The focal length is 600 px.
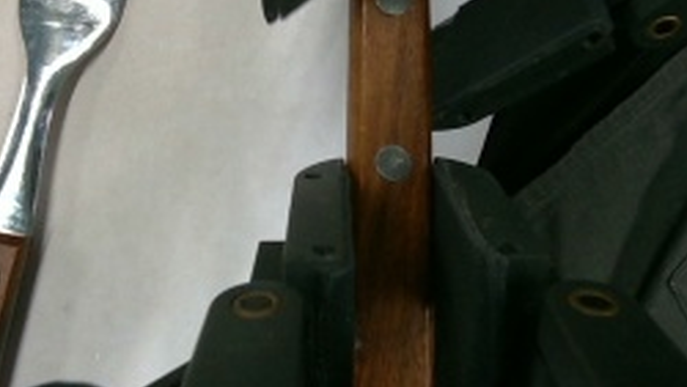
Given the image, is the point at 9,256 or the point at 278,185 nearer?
the point at 9,256

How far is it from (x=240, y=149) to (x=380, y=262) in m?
0.077

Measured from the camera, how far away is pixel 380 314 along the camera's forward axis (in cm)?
9.0

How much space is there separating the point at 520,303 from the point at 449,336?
0.016m

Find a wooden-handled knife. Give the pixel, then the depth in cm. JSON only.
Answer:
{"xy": [388, 86], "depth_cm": 8.8}

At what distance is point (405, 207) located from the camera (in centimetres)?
8.9

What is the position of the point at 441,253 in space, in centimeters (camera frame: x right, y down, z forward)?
(1.4, 0.9, 8.8)

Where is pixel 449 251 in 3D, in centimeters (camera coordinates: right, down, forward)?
(1.5, 0.8, 8.4)

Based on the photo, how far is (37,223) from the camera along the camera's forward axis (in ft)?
0.476

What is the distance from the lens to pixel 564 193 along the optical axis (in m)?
0.239

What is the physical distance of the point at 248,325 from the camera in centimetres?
6.6

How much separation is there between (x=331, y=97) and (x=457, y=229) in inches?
3.45

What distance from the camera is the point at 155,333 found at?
0.499 ft

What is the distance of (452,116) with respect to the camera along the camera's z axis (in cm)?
12.5

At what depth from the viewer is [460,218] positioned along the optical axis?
82 millimetres

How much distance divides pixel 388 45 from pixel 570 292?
4.3 centimetres

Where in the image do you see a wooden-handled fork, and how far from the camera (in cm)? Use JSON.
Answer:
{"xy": [17, 168], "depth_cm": 14.3}

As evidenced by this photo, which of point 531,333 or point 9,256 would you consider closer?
point 531,333

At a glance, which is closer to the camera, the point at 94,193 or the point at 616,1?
the point at 616,1
